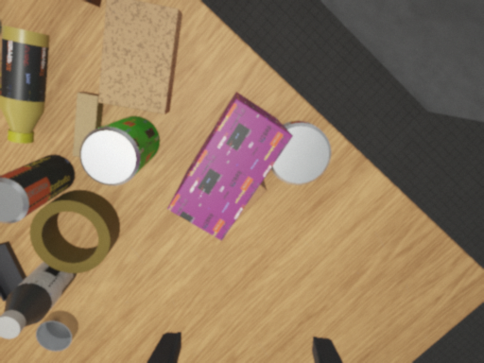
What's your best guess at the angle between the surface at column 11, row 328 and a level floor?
0 degrees
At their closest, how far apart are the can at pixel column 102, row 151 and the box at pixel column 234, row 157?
5 cm
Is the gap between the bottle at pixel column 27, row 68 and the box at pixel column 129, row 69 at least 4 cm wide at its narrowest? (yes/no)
Yes
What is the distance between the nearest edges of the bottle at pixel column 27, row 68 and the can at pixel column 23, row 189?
2 cm
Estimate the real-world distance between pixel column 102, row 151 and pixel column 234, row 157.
15 cm
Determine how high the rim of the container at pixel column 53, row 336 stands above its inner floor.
3 cm
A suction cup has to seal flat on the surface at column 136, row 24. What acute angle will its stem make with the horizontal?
90 degrees
